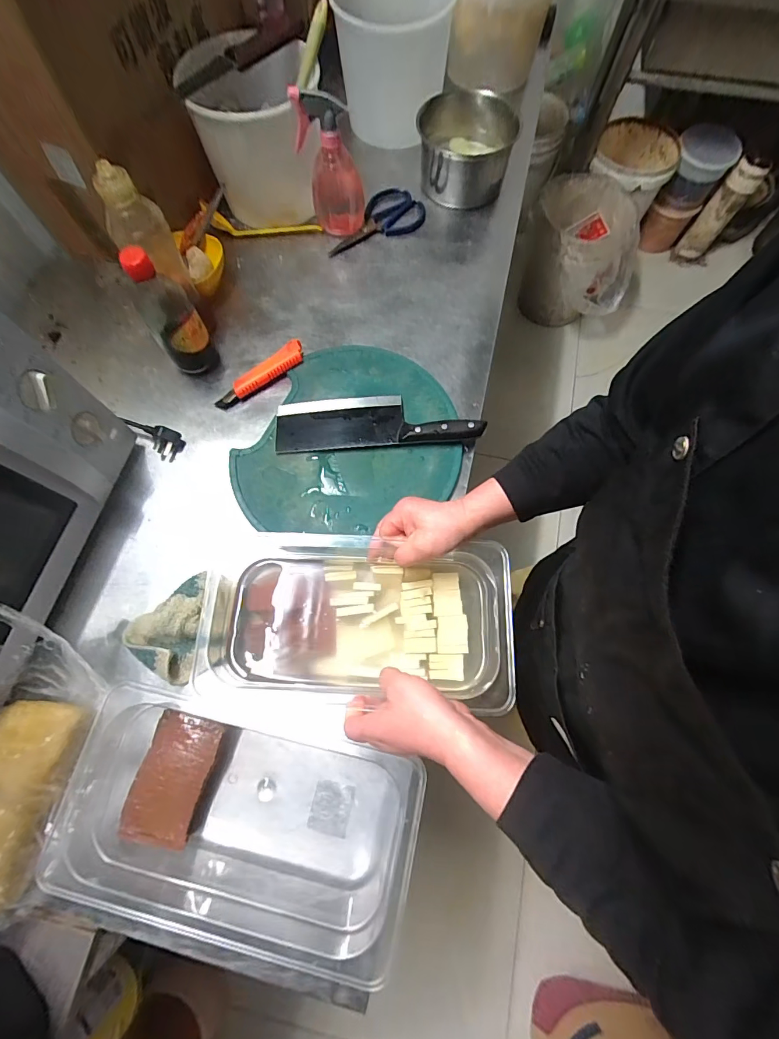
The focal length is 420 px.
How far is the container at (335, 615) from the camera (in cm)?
46.7
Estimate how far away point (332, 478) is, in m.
0.600
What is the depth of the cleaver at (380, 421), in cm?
60.2
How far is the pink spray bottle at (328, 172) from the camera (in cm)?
66.0
